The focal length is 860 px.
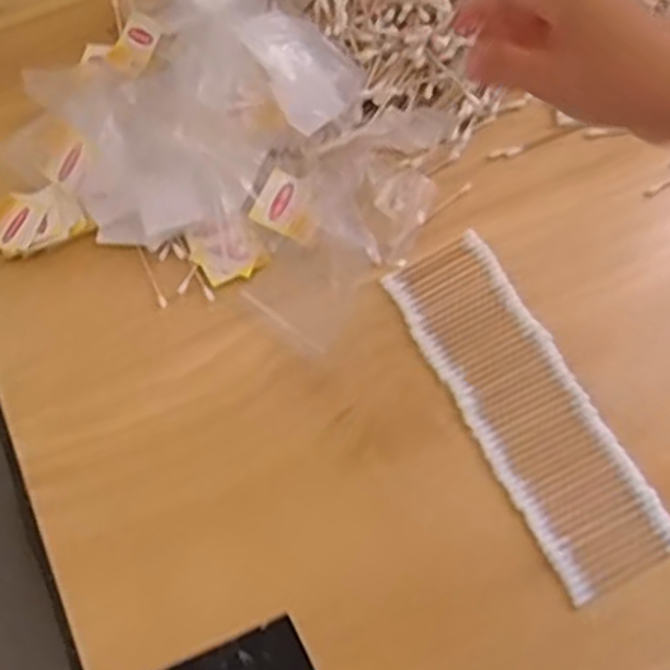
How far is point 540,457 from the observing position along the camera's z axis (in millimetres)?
500

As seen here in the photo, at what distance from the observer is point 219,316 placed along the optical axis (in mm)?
549

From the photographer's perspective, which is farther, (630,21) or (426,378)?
(426,378)

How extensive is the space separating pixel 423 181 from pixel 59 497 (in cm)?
31.0

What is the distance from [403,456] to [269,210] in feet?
0.603

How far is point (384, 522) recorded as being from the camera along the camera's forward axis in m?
0.486

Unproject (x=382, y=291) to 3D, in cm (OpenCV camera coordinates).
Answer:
(3.0, -2.7, 55.3)

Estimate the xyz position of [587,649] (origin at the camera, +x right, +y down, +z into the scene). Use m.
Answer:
(0.133, 0.165, 0.449)

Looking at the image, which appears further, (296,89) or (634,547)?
(296,89)

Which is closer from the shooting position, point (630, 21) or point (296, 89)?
point (630, 21)

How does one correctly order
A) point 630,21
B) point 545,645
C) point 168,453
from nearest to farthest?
point 630,21 → point 545,645 → point 168,453

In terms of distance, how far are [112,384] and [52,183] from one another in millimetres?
155

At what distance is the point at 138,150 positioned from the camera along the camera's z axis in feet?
1.805

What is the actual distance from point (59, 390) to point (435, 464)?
0.766 feet

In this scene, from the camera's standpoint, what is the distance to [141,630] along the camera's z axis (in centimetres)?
45.8

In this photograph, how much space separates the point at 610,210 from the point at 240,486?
30.4 centimetres

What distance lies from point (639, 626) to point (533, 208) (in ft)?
0.898

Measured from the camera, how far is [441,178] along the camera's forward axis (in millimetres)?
595

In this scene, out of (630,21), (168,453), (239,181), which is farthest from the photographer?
(239,181)

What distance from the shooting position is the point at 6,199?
58.9 cm

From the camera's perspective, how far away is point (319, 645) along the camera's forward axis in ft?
1.502

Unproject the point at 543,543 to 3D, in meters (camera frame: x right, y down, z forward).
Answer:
(0.116, 0.116, 0.476)

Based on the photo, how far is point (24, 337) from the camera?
1.794 feet
